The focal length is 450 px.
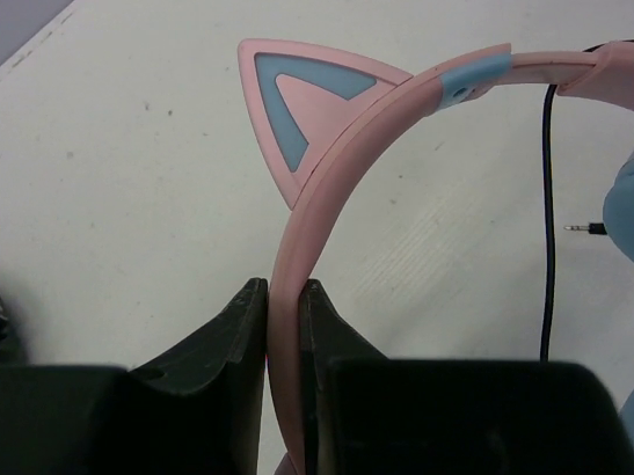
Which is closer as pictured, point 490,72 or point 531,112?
point 490,72

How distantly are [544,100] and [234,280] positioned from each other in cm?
29.7

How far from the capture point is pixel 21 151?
44.5 centimetres

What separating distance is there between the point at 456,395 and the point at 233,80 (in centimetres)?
44.2

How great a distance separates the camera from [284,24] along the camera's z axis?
1.459 ft

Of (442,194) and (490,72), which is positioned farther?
(442,194)

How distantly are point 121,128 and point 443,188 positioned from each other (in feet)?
1.013

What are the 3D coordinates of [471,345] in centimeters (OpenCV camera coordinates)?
(11.2, 7.9, 33.1)

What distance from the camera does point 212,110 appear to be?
42.6 cm

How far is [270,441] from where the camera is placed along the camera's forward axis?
330 millimetres

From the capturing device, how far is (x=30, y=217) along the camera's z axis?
42.0cm

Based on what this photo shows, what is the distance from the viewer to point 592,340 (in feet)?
1.054

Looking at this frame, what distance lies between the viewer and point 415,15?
42.5 cm

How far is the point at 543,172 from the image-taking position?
1.190 ft

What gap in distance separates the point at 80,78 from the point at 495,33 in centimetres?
41.1

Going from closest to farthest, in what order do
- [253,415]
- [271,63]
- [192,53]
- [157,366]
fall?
[157,366] < [253,415] < [271,63] < [192,53]

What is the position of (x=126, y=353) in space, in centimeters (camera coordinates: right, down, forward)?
(-15.7, 9.6, 36.6)

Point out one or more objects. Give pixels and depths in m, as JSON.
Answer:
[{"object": "jack plug", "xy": [589, 228], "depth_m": 0.341}]
